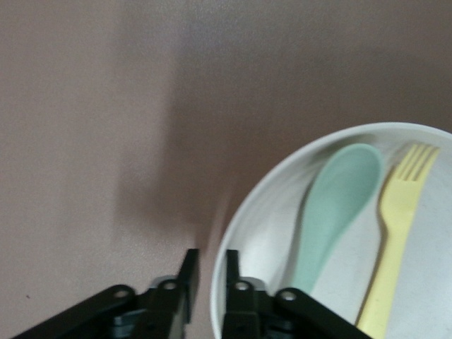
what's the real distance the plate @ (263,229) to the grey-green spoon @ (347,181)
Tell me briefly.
approx 56 mm
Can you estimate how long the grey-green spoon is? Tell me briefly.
Maybe 80 mm.
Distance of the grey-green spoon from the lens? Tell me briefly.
About 156 mm from the camera.
